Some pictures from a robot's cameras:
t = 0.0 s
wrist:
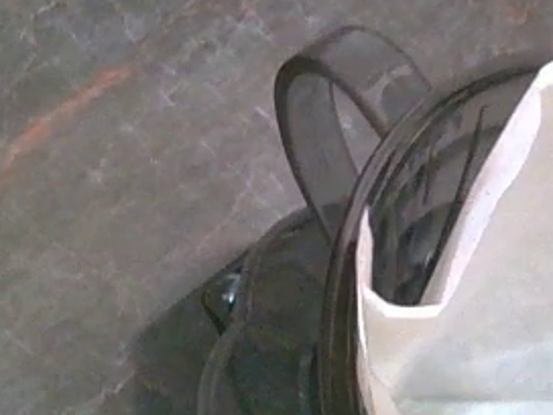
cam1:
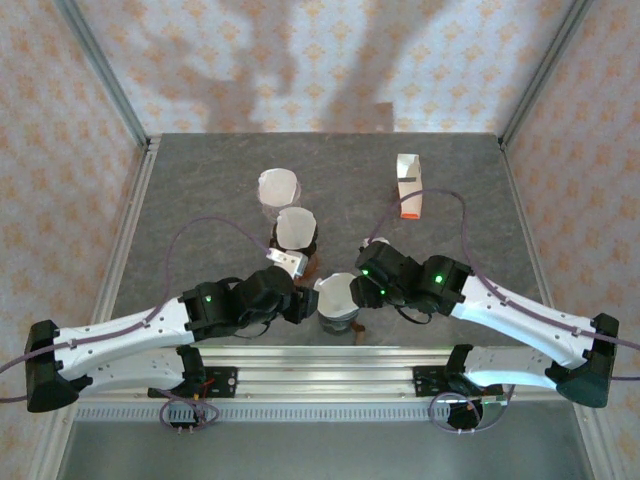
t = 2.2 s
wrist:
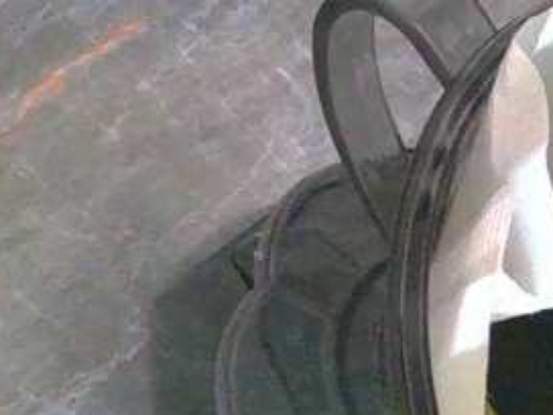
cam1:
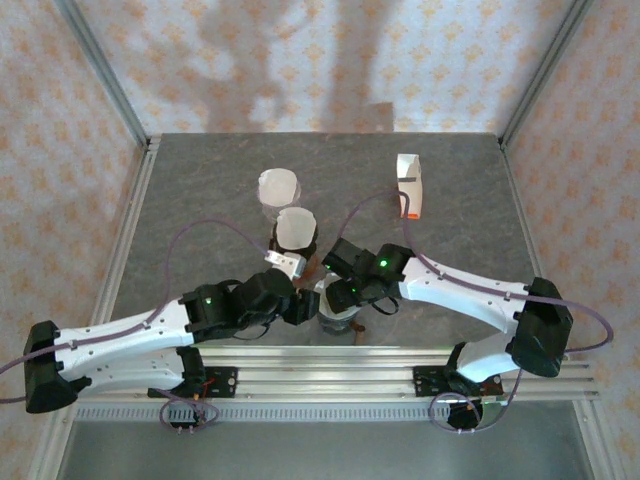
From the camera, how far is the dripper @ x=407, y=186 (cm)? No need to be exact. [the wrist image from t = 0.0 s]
Approximately 12 cm
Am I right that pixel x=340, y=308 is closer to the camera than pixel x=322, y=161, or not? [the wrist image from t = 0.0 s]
Yes
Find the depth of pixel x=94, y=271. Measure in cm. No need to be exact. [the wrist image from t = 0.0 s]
Approximately 27 cm
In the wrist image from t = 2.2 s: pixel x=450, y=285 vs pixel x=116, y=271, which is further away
Pixel x=116, y=271
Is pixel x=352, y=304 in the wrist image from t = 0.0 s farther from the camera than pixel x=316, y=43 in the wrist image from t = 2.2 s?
No
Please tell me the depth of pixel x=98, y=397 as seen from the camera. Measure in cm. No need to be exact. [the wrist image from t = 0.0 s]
Approximately 26 cm
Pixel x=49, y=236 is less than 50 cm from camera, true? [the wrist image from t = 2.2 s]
Yes
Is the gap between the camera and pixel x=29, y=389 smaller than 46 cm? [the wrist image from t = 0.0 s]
Yes
